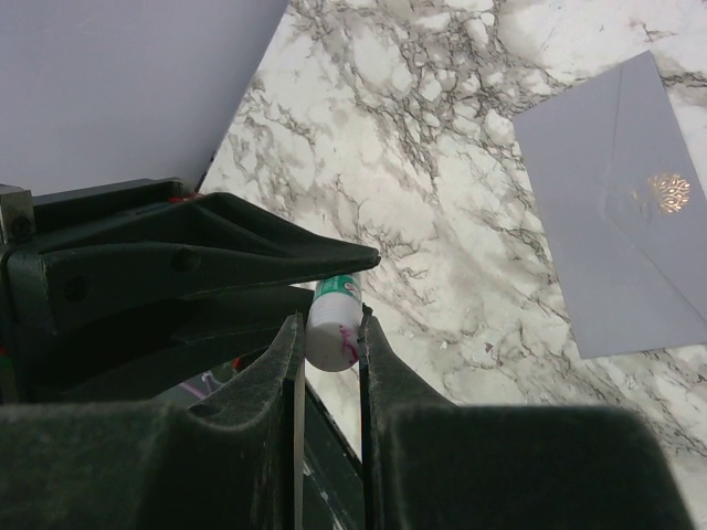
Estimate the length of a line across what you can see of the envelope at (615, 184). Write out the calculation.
True size ~ 22.0 cm
Edges: (586, 82), (663, 347)
Size in pixels = sqrt((663 - 586)**2 + (347 - 82)**2) = 276 px
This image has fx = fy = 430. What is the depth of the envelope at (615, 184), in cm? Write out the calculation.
Distance = focal length * true size / size in pixels = 430 * 22.0 / 276 = 34.3 cm
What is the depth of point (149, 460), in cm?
3.4
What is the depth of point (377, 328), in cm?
13.0
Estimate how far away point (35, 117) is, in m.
0.571
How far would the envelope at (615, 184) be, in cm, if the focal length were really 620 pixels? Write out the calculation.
Distance = focal length * true size / size in pixels = 620 * 22.0 / 276 = 49.4 cm
